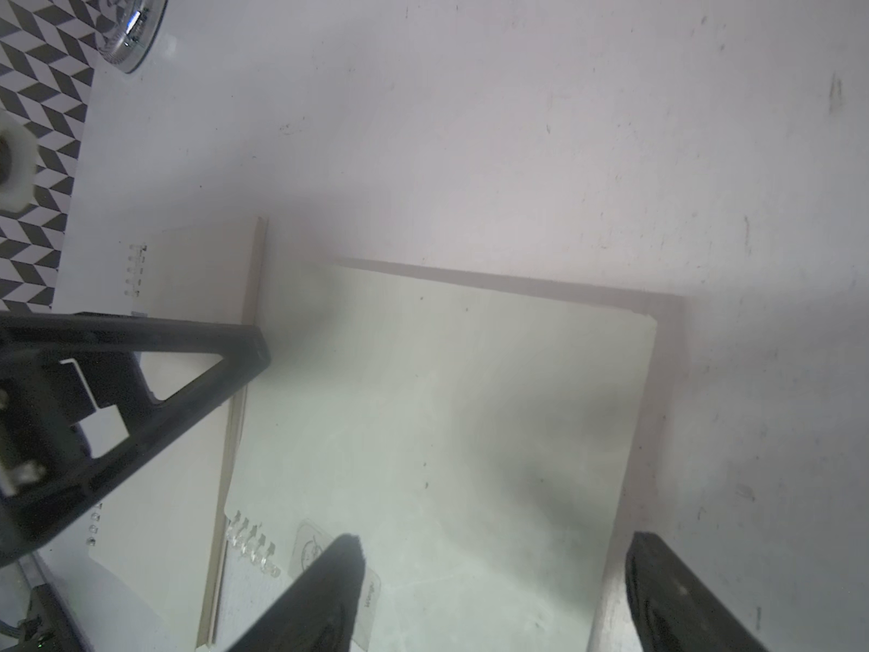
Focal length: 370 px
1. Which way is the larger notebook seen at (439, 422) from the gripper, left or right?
Left.
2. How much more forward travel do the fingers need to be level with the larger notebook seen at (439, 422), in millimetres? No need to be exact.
~52 millimetres.
